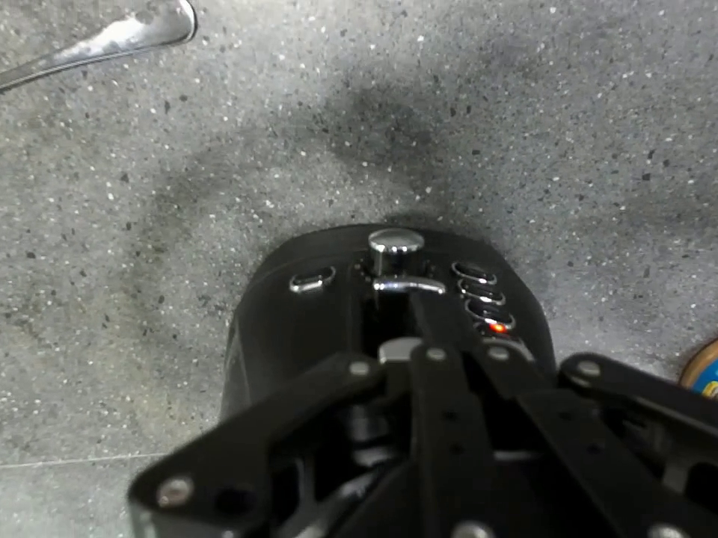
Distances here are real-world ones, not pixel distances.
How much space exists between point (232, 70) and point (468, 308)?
0.151 m

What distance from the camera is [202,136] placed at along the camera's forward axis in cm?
26.3

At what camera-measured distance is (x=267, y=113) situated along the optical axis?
0.852ft

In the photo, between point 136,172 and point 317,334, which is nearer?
point 317,334

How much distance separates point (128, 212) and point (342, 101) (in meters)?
0.123

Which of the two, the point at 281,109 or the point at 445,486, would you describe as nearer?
the point at 445,486

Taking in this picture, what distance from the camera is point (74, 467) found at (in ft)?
1.169

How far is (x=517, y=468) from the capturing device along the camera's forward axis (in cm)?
9.4

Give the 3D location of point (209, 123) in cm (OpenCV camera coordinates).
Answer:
(-7.2, -7.0, 26.0)

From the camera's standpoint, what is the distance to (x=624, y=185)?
28.9 centimetres

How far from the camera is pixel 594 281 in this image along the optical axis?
31.5cm

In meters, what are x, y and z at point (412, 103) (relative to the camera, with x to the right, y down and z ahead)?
(0.025, -0.079, 0.263)

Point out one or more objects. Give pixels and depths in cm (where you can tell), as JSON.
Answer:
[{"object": "red light", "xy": [498, 327], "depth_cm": 21.1}, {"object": "round knob", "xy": [396, 243], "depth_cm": 21.9}, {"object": "chrome lever", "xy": [410, 284]}]

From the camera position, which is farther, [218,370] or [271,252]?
[218,370]

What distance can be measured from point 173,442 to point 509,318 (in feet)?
0.786

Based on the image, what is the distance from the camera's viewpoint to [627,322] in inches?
12.93

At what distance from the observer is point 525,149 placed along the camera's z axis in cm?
27.7

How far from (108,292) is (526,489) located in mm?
268
